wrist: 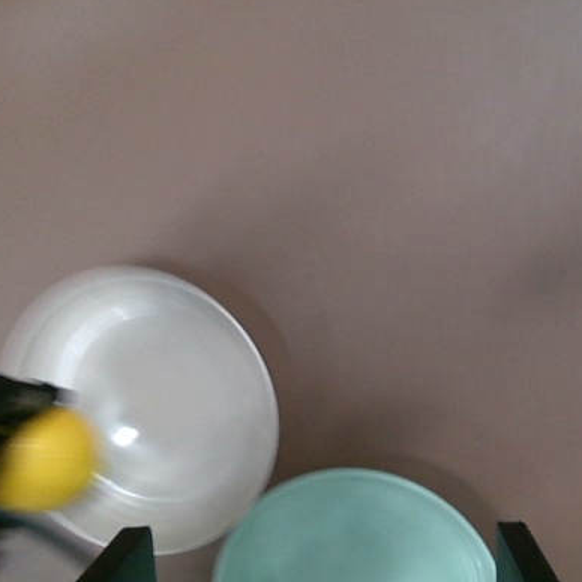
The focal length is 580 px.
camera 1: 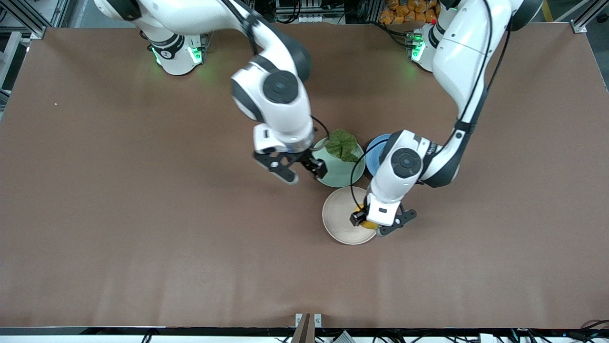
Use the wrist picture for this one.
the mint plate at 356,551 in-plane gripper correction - right by 0.006 m, down by 0.125 m
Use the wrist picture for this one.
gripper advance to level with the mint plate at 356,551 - 0.221 m
